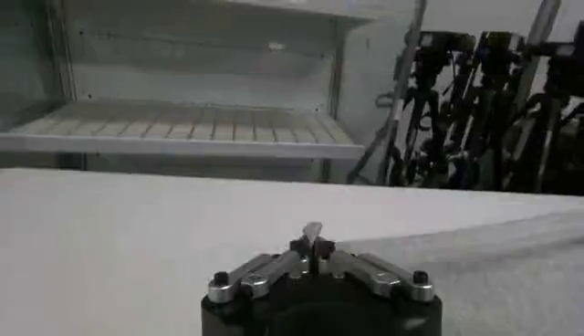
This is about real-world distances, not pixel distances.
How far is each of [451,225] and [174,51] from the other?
3.253ft

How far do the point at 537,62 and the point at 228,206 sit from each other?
138.1 centimetres

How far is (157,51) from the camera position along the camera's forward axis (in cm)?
100.7

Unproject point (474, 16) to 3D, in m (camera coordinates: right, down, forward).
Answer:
(0.847, -0.725, 1.396)

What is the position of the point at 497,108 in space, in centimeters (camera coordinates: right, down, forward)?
(77.4, -24.1, 112.8)

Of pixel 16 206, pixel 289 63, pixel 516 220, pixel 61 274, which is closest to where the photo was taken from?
pixel 61 274

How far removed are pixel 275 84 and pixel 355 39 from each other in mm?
324

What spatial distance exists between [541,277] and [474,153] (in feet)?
3.119

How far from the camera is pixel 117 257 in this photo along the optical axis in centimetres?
28.5

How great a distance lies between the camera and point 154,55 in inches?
39.77

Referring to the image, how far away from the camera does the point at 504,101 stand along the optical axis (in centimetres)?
109.1

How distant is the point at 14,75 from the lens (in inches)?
31.03

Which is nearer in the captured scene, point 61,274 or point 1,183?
point 61,274

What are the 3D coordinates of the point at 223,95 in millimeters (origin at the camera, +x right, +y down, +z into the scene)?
(-255, -280, 1101)

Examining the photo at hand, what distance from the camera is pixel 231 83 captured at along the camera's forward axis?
1.089 metres

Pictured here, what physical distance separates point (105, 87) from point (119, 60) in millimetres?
105

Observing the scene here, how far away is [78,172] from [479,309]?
0.514 metres

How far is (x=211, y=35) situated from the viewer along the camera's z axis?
40.00 inches

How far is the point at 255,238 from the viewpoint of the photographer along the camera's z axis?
0.333 meters

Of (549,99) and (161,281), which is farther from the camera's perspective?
(549,99)

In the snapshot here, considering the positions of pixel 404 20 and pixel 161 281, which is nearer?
pixel 161 281

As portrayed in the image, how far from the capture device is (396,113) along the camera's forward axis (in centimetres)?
72.4

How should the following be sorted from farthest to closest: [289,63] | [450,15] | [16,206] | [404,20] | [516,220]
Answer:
1. [450,15]
2. [289,63]
3. [404,20]
4. [516,220]
5. [16,206]
